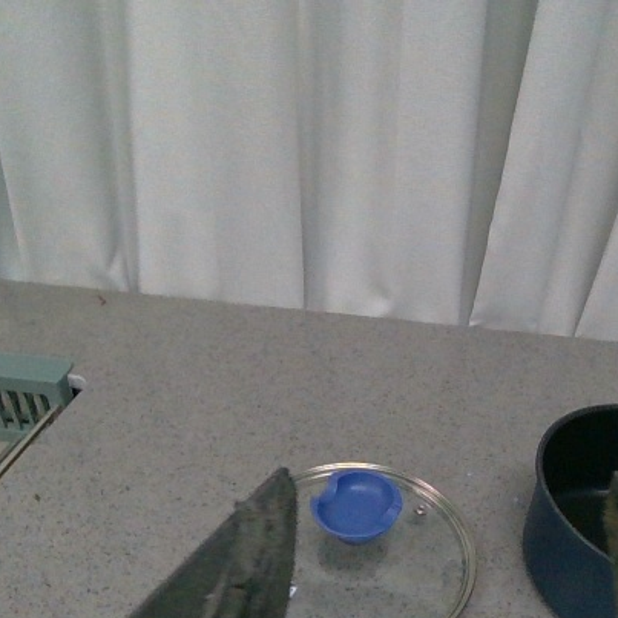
From the hand's current position, the bowl located at (x=359, y=505) is to the left.
The z-distance from the camera to the bowl located at (x=359, y=505) is 41.3 cm.
In end-effector coordinates, the vertical delta from the gripper's pointing axis to the bowl located at (x=359, y=505) is 21.4 cm down.
